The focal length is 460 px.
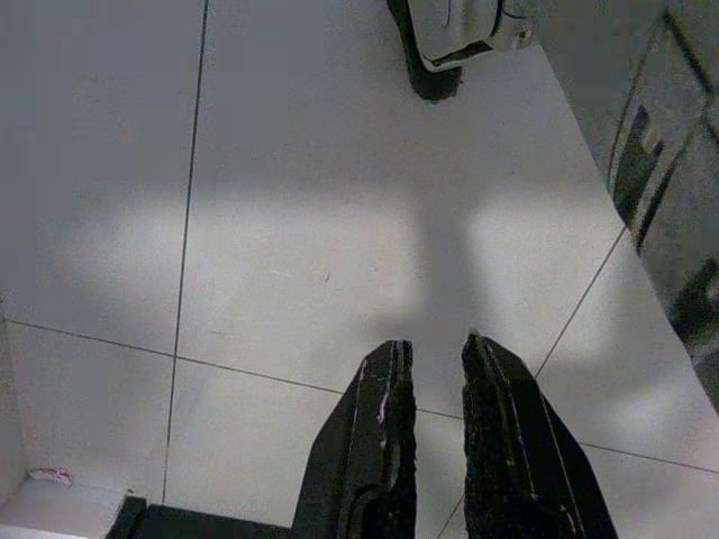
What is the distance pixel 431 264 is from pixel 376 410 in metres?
0.50

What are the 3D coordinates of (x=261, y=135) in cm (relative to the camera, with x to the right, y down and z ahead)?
(-11.6, -15.2, 52.1)

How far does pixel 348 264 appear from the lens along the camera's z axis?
1.917 ft

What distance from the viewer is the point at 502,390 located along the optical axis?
3.42 inches

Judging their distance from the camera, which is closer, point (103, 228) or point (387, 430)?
point (387, 430)

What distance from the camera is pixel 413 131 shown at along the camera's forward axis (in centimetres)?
51.3

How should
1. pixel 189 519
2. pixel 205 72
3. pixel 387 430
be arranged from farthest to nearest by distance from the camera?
pixel 189 519 → pixel 205 72 → pixel 387 430

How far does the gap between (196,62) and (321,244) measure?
9.67 inches

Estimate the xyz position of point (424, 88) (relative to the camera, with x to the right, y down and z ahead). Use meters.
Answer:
(0.065, -0.193, 0.488)

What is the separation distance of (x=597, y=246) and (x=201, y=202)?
0.48 metres

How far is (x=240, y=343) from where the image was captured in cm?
65.1

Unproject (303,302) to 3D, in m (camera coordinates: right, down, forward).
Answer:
(-0.080, 0.046, 0.619)

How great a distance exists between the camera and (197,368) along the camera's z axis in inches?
27.23

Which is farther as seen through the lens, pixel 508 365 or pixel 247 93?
pixel 247 93

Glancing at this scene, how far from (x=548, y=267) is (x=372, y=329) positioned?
0.791 ft

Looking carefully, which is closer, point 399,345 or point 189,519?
point 399,345

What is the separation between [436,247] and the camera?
567mm

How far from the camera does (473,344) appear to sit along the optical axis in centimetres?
10.5

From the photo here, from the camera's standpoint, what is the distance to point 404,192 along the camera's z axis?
54.1 centimetres

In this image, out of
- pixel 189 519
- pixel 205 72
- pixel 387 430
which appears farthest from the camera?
pixel 189 519

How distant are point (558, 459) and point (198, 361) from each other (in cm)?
67.2

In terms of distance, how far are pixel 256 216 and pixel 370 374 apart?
0.49 meters

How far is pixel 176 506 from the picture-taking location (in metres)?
0.82
